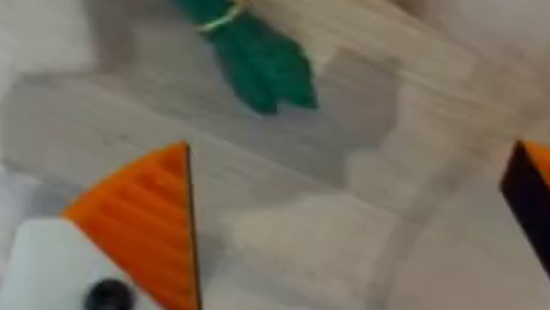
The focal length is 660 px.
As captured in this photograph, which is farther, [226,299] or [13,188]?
[226,299]

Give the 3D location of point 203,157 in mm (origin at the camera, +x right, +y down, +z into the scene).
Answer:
(-34, 1, 311)

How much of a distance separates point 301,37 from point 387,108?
0.197ft

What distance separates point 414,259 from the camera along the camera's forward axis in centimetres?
37.3

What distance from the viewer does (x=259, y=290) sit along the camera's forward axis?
34.4 centimetres

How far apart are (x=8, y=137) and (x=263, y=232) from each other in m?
0.132

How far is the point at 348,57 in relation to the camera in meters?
0.323

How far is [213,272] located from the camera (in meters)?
0.332

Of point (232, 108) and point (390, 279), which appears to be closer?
point (232, 108)

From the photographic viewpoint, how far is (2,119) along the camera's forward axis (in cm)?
27.3

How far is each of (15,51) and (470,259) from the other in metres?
0.267

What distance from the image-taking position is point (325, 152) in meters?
0.334

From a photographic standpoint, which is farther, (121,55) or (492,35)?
(492,35)

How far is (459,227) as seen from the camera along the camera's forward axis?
0.377 meters

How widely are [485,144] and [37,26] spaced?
0.236 metres

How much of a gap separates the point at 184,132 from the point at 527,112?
0.186 m

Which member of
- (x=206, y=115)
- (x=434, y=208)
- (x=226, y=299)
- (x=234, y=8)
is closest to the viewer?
(x=234, y=8)

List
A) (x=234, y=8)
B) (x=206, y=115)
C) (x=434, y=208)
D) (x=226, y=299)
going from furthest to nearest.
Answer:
1. (x=434, y=208)
2. (x=226, y=299)
3. (x=206, y=115)
4. (x=234, y=8)

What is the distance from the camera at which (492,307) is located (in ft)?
1.324

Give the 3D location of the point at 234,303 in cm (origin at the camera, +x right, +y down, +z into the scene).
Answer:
(-2.2, 7.6, 34.2)

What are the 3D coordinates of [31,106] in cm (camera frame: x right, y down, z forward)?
(-10.5, -2.1, 27.5)

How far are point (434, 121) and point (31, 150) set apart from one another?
7.88 inches

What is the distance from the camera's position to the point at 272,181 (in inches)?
12.89
